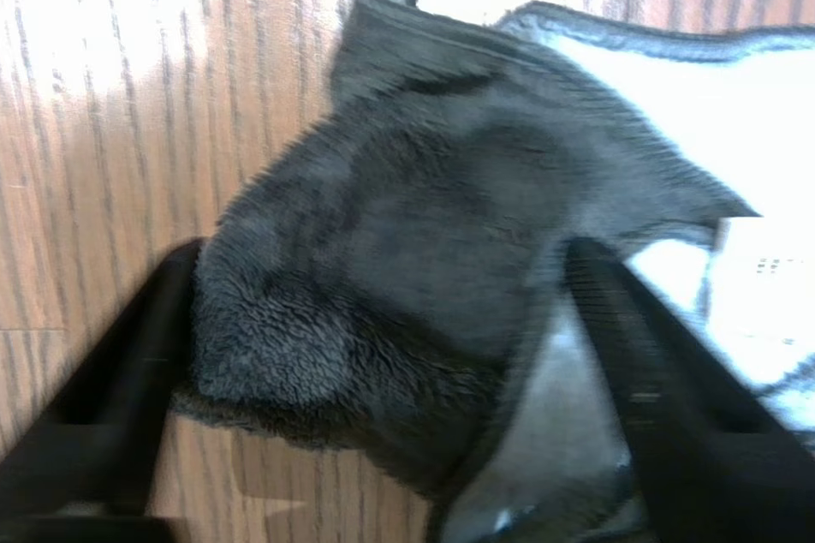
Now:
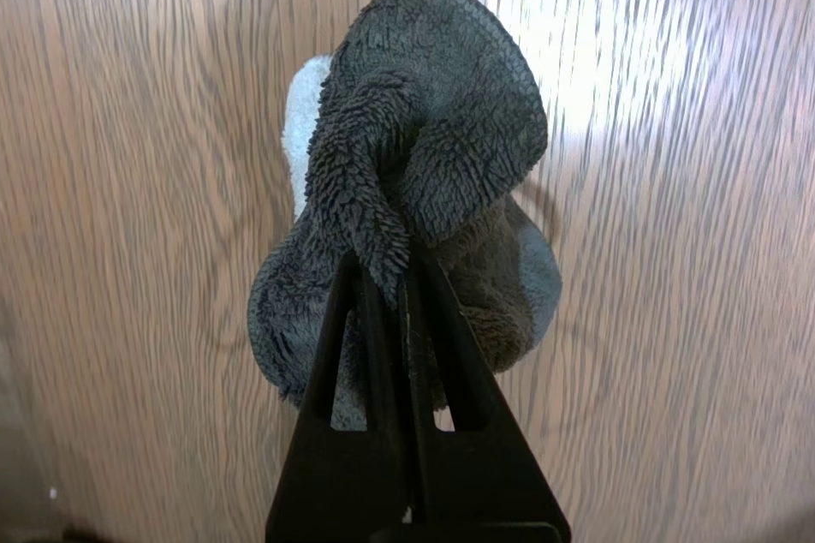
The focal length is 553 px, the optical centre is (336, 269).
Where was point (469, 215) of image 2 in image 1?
moved
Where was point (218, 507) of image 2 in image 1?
out of view
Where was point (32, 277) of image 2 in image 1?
out of view
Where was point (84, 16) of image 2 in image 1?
out of view
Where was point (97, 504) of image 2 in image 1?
out of view
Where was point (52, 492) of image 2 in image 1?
out of view
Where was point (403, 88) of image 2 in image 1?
moved
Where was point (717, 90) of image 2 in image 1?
out of view
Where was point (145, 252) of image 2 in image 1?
out of view
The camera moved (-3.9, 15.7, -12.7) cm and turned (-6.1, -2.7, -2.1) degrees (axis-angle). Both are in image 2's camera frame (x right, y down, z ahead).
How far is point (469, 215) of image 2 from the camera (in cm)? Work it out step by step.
In image 1: it moved, so can't triangulate
Depth by eye ≈ 12.4 cm
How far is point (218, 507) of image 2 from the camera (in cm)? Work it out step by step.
In image 1: out of view, so can't triangulate
Depth by eye ≈ 44.7 cm
